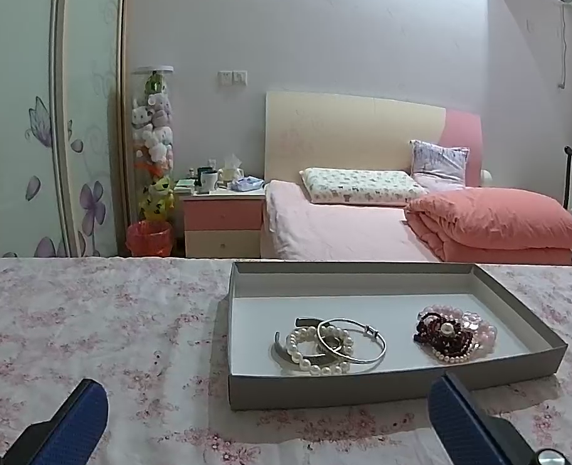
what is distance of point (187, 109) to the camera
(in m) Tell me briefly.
From the lens, point (187, 109) is about 2.248 m away.
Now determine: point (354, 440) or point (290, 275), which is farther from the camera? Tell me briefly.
Comparing point (354, 440) with point (290, 275), the object at greater depth is point (290, 275).
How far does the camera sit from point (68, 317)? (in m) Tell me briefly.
The camera is separated from point (68, 317) by 0.373 m.
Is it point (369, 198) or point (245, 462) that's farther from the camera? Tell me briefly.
Ranking point (369, 198) and point (245, 462) by depth, the farther comes out as point (369, 198).
